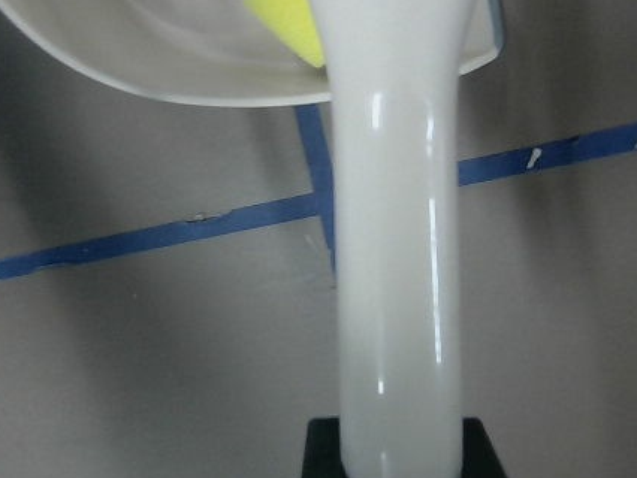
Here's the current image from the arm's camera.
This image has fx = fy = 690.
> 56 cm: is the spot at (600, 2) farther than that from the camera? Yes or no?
No.
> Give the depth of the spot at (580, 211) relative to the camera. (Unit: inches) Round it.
Approximately 10 in.
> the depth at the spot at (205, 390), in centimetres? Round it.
Approximately 32 cm.
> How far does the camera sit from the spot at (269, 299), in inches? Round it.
Approximately 12 in.
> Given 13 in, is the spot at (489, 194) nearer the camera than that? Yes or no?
Yes.
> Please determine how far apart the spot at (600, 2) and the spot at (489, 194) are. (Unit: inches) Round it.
Approximately 3 in.
